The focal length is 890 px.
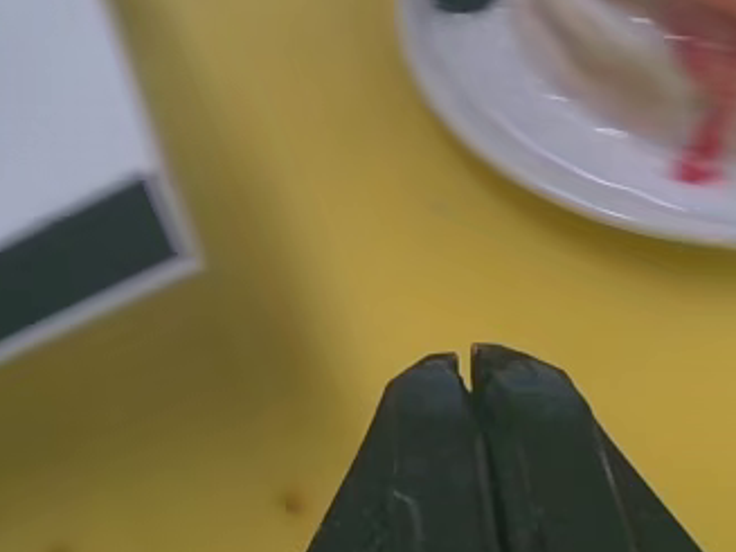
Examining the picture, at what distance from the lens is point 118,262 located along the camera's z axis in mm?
99

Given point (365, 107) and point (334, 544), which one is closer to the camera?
point (334, 544)

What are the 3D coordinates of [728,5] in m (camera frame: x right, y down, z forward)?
(0.053, -0.040, 0.128)

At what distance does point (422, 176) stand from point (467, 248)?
0.062 feet

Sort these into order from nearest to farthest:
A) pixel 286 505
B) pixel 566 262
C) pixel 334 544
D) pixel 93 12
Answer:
pixel 334 544 → pixel 93 12 → pixel 286 505 → pixel 566 262

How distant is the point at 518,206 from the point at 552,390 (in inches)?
3.59

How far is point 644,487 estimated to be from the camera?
7.1cm

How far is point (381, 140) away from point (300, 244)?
2.9 cm

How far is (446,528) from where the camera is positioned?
6.7 cm

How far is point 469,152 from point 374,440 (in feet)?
0.351

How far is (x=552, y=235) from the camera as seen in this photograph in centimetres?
16.3

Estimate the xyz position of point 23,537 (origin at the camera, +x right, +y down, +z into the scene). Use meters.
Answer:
(-0.053, 0.040, 0.137)

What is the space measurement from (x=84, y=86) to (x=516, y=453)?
0.214 feet

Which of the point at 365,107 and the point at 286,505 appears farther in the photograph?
the point at 365,107

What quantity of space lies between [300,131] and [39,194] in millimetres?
85

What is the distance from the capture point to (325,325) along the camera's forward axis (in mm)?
154

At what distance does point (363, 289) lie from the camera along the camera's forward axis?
0.158 meters

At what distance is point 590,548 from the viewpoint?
64 mm

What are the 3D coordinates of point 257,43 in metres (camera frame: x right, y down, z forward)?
(-0.024, -0.051, 0.195)

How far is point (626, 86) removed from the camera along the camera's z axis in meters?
0.149

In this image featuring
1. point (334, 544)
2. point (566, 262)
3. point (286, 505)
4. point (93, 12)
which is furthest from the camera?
point (566, 262)

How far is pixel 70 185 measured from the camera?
101mm
